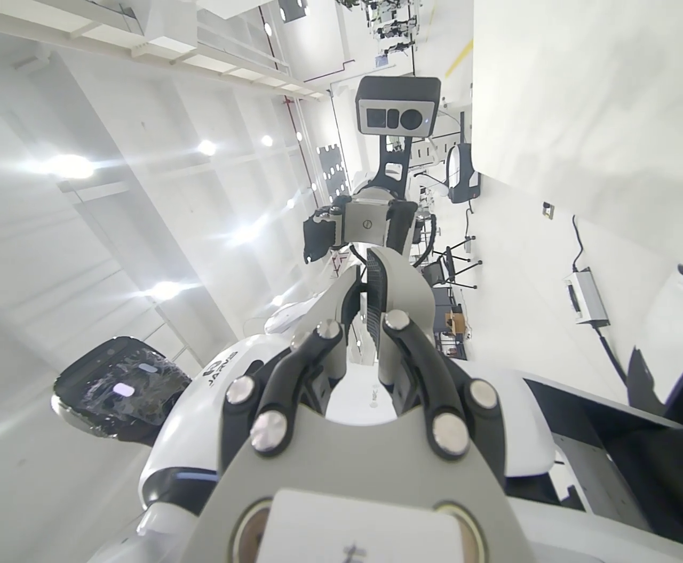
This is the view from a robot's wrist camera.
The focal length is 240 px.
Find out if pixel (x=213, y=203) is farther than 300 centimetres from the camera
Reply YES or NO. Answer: YES.
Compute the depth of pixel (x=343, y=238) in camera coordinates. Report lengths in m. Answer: 0.245
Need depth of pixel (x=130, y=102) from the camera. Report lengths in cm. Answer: 361.6
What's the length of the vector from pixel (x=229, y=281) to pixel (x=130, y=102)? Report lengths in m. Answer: 3.156
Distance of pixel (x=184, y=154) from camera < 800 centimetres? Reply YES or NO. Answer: YES.
